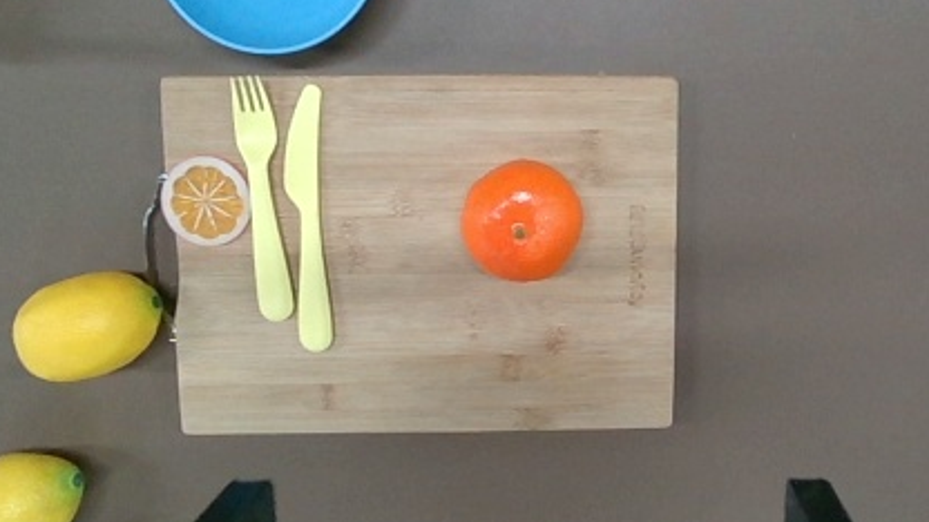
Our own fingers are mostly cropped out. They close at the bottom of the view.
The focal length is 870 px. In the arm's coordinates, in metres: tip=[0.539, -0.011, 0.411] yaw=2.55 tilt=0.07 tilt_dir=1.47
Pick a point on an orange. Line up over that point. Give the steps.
Orange: pixel (523, 217)
Going straight down, the gripper lands at: (549, 184)
Offset right in the image ~ -0.015 m
Offset up in the image ~ -0.016 m
Image right, in the arm's axes = (cos(yaw), sin(yaw)) = (cos(2.55), sin(2.55)) = (-0.830, 0.558)
Image up, in the arm's axes = (-sin(yaw), cos(yaw)) = (-0.558, -0.830)
Move = offset right * image right + offset up * image up = -0.015 * (-0.830, 0.558) + (-0.016) * (-0.558, -0.830) = (0.021, 0.005) m
Target = tip + move = (0.539, -0.011) + (0.021, 0.005) = (0.560, -0.006) m
Length of the move = sqrt(0.021**2 + 0.005**2) = 0.022 m
Lined up already (within 0.02 m)? 0.022 >= 0.02, so no
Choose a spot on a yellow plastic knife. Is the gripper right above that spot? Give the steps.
Yellow plastic knife: pixel (300, 163)
Going straight down, the gripper lands at: (549, 184)
Offset right in the image ~ -0.158 m
Offset up in the image ~ 0.012 m
Image right, in the arm's axes = (cos(yaw), sin(yaw)) = (cos(2.55), sin(2.55)) = (-0.830, 0.558)
Image up, in the arm's axes = (-sin(yaw), cos(yaw)) = (-0.558, -0.830)
Move = offset right * image right + offset up * image up = -0.158 * (-0.830, 0.558) + 0.012 * (-0.558, -0.830) = (0.124, -0.098) m
Target = tip + move = (0.539, -0.011) + (0.124, -0.098) = (0.663, -0.109) m
Length of the move = sqrt(0.124**2 + (-0.098)**2) = 0.158 m
Lined up (within 0.02 m)? 0.158 >= 0.02, so no
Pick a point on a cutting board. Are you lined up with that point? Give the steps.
Cutting board: pixel (443, 346)
Going straight down, the gripper lands at: (549, 184)
Offset right in the image ~ -0.074 m
Offset up in the image ~ -0.114 m
Image right, in the arm's axes = (cos(yaw), sin(yaw)) = (cos(2.55), sin(2.55)) = (-0.830, 0.558)
Image up, in the arm's axes = (-sin(yaw), cos(yaw)) = (-0.558, -0.830)
Move = offset right * image right + offset up * image up = -0.074 * (-0.830, 0.558) + (-0.114) * (-0.558, -0.830) = (0.125, 0.053) m
Target = tip + move = (0.539, -0.011) + (0.125, 0.053) = (0.664, 0.042) m
Length of the move = sqrt(0.125**2 + 0.053**2) = 0.136 m
Lined up (within 0.02 m)? 0.136 >= 0.02, so no
